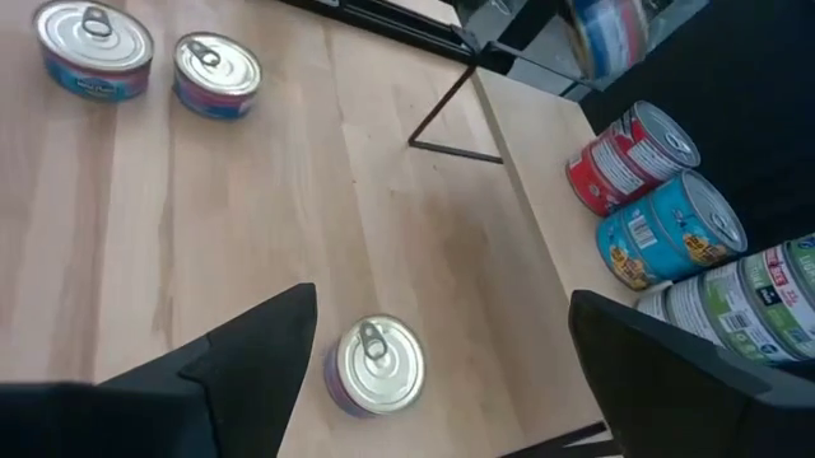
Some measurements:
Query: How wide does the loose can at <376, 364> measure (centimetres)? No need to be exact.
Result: 9 centimetres
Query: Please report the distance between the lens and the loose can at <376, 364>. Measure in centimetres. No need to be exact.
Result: 35 centimetres
